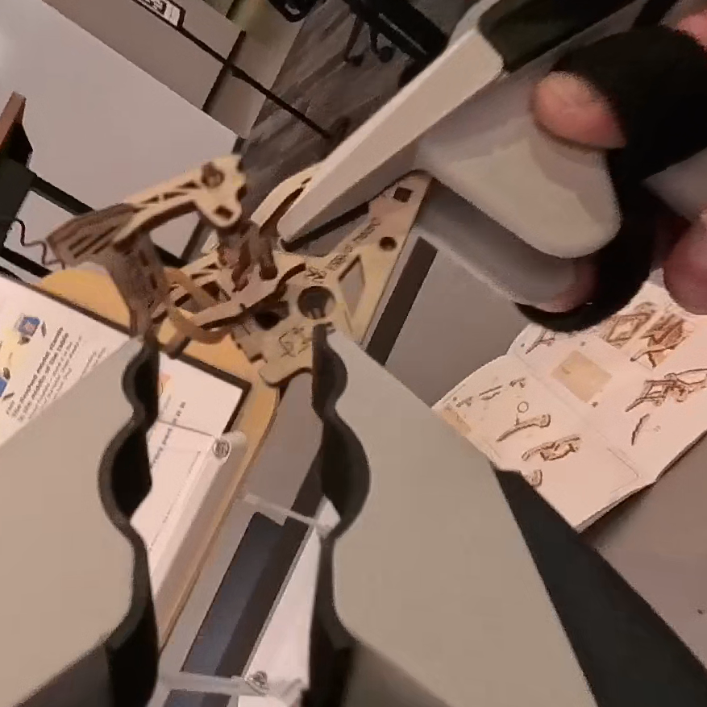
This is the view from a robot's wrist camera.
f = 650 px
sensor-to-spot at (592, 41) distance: 176mm
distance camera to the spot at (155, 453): 425mm
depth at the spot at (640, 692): 68mm
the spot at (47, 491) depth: 82mm
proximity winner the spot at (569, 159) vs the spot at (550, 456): the spot at (569, 159)
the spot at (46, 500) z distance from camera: 80mm
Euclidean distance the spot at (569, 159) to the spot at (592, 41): 28mm
